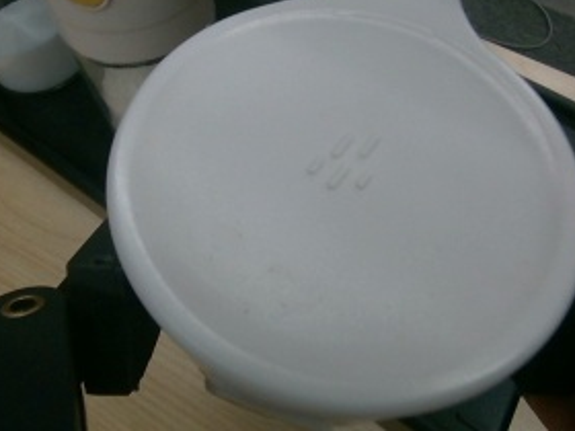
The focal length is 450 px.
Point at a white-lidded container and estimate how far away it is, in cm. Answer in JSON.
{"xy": [350, 200], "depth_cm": 6.6}
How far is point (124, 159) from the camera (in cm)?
6.8
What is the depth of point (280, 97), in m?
0.075
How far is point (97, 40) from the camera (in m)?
0.151
